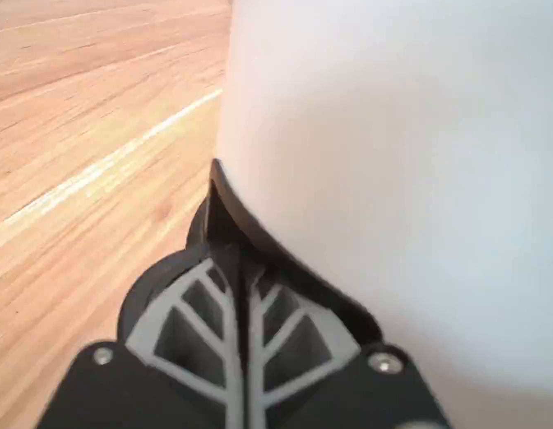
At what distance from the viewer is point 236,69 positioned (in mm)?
98

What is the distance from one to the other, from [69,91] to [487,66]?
271mm

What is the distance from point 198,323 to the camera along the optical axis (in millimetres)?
83

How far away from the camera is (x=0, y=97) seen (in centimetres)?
23.2

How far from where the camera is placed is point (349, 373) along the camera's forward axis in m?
0.072

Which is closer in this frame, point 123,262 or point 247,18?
point 247,18

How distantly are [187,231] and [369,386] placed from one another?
110mm

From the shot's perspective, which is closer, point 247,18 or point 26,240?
point 247,18

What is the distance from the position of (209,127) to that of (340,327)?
7.37 inches

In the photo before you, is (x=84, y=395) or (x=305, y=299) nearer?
(x=84, y=395)

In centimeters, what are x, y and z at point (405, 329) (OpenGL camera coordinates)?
(2.6, -2.4, -8.3)

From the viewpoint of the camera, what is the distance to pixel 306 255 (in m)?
0.091

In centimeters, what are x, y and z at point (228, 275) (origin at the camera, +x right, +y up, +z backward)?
(-1.2, -1.5, -10.1)

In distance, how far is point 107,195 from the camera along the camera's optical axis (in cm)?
17.2

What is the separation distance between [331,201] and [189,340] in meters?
0.041

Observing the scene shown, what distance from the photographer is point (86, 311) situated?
0.123 metres

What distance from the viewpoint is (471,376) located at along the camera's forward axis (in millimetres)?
83

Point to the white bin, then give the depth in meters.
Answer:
(491, 55), 0.056 meters
